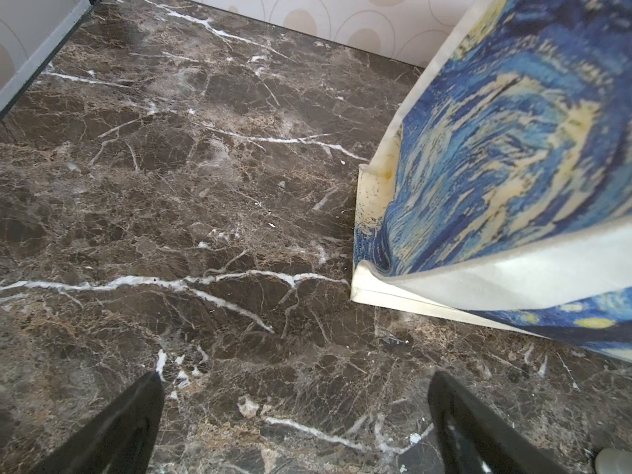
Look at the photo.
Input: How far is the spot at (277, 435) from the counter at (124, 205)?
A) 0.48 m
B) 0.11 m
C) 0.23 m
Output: C
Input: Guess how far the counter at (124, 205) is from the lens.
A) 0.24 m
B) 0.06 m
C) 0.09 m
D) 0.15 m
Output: A
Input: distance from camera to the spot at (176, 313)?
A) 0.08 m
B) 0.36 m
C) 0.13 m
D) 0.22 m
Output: D
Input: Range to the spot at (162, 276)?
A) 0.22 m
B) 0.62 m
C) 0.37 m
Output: A
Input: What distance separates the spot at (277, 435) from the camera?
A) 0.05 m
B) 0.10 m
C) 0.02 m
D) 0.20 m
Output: D
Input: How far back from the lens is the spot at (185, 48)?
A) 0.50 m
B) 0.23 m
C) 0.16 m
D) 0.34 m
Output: D
